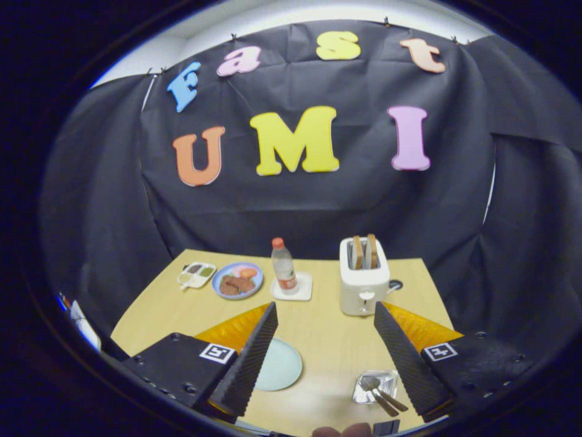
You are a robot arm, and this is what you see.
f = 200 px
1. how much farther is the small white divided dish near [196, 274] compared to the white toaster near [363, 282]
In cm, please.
30.8 cm
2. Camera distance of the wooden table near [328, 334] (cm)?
42.8 cm
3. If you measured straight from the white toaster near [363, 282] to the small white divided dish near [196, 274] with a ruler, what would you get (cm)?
65.1 cm
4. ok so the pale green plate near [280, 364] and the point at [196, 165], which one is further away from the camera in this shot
The point at [196, 165]
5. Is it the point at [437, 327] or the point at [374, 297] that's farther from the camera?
The point at [374, 297]
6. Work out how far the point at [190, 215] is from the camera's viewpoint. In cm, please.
95.8 cm
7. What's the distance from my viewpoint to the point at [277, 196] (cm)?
82.7 cm
